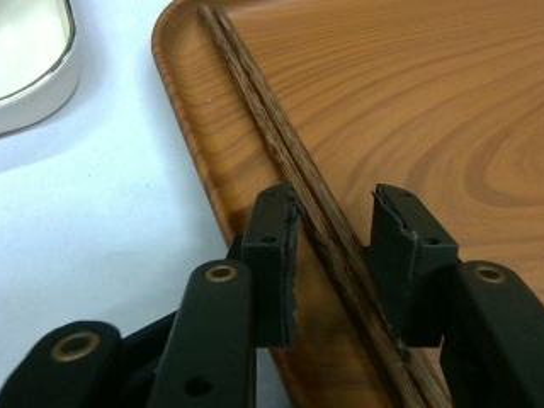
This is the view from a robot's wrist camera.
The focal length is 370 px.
camera-to-plate at (7, 77) distance:
0.145 m.
farther item, the surface at (213, 286) vs the surface at (327, 60):
The surface at (327, 60).
the surface at (357, 70) z distance from camera:
0.142 m.
the surface at (221, 323) camera range:
0.057 m.
the surface at (356, 306) distance from viewpoint:
0.100 m.
